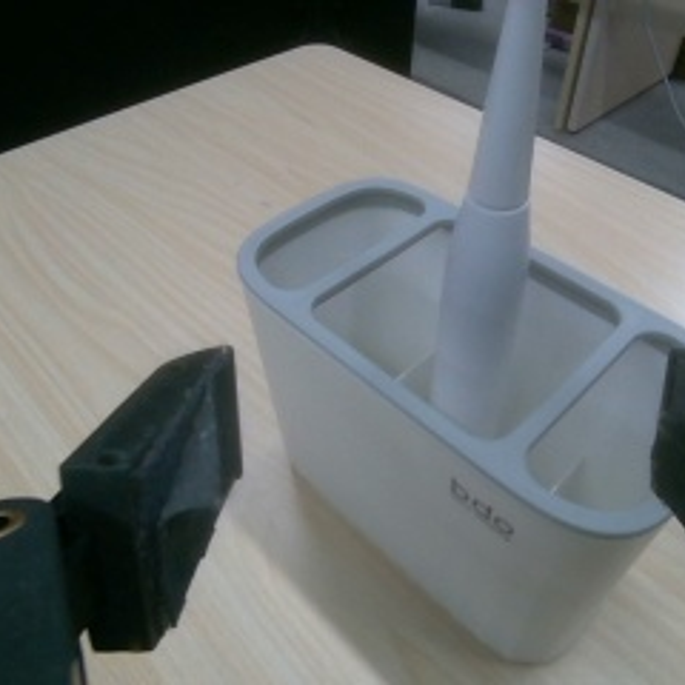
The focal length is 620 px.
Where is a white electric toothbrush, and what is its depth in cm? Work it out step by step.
Location: (489, 244)
Endpoints: (461, 208), (529, 220)
Apparent size = sqrt((529 - 461)^2 + (220 - 208)^2) = 69 px
Real size: about 1.7 cm
Depth = focal length * real size / apparent size = 620 * 1.7 / 69 = 15.3 cm
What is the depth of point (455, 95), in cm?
193.1
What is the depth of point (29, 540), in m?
0.060
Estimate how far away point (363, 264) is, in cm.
19.6
